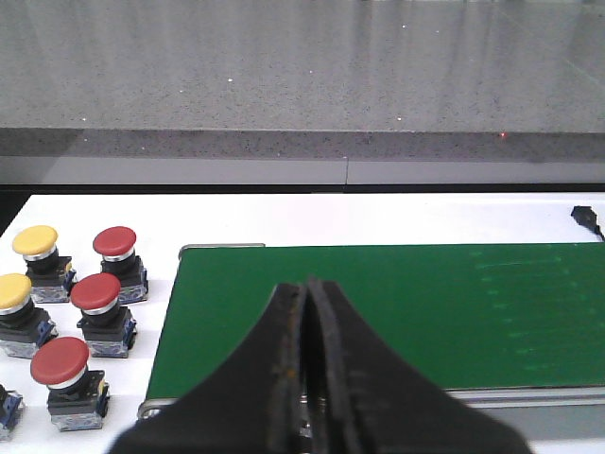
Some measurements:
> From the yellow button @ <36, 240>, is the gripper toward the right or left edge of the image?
right
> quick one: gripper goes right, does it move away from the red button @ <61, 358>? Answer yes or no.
yes
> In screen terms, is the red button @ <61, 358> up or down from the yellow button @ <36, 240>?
down
